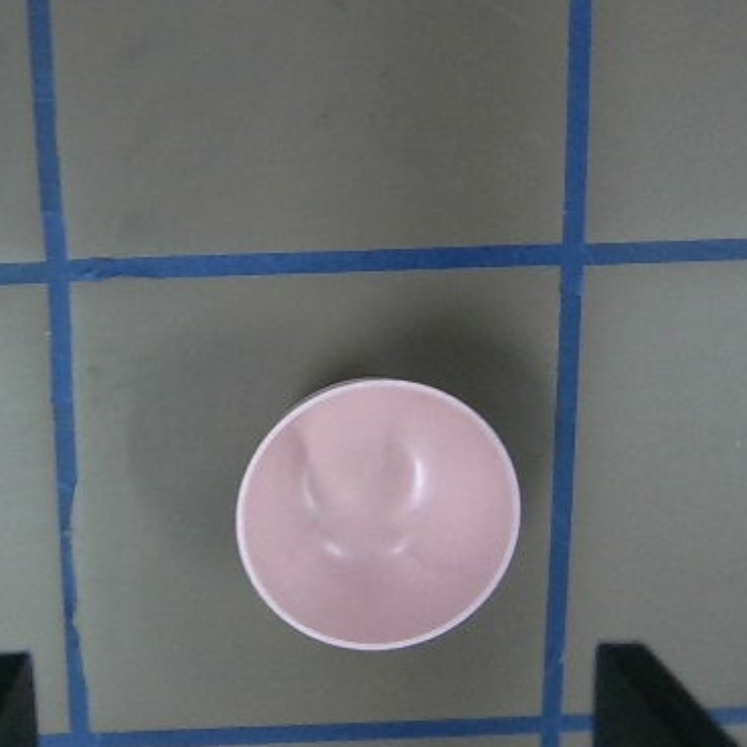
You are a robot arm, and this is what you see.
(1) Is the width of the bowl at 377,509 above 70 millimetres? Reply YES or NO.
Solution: YES
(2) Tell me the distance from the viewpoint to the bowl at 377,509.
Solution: 0.446 metres
